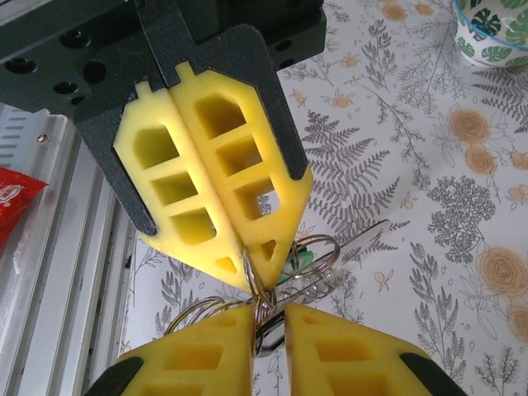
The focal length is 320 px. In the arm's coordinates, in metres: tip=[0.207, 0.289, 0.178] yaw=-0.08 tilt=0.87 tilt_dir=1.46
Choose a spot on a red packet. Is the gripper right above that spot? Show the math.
Red packet: at (12, 206)
Going straight down, the gripper lands at: (270, 321)
Offset right in the picture ≈ -0.205 m
Offset up in the picture ≈ 0.101 m
Picture right, in the arm's axes = (cos(yaw), sin(yaw)) = (cos(-0.08), sin(-0.08)) = (0.997, -0.080)
Picture up, in the arm's axes = (-sin(yaw), cos(yaw)) = (0.080, 0.997)
Move = offset right × picture right + offset up × picture up = -0.205 × (0.997, -0.080) + 0.101 × (0.080, 0.997) = (-0.196, 0.117) m
Target = tip + move = (0.207, 0.289) + (-0.196, 0.117) = (0.011, 0.406) m
Length of the move = √((-0.196)² + 0.117²) = 0.228 m
Lined up (within 0.02 m)? 0.228 ≥ 0.02, so no
